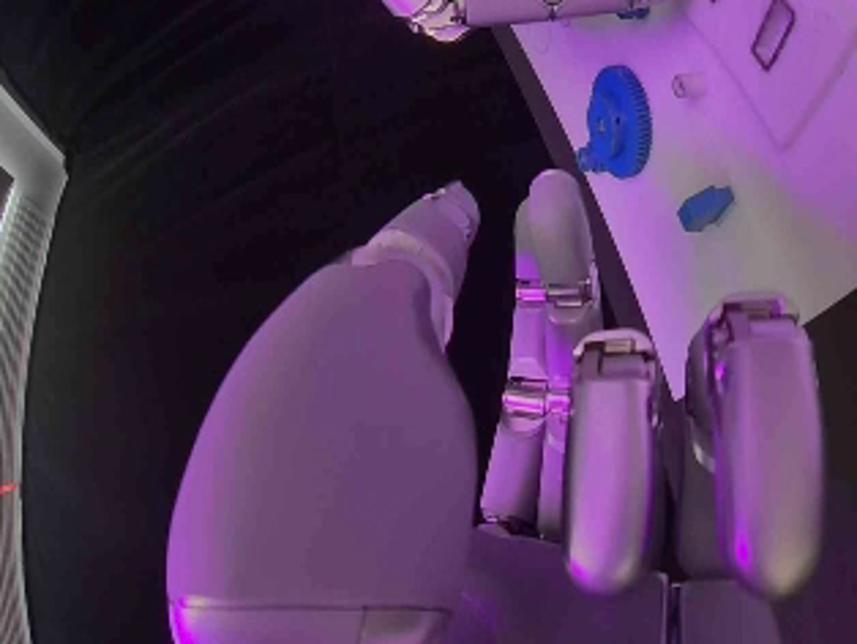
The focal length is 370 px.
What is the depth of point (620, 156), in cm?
21.7
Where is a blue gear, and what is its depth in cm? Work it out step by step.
Location: (615, 113)
Opposite edges: (610, 173), (631, 72)
Apparent size = √((631 - 610)² + (173 - 72)²) = 103 px
True size ≈ 5.5 cm
Depth = focal length × true size / apparent size = 370 × 5.5 / 103 = 19.8 cm
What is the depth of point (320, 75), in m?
0.97
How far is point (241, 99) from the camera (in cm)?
96.0
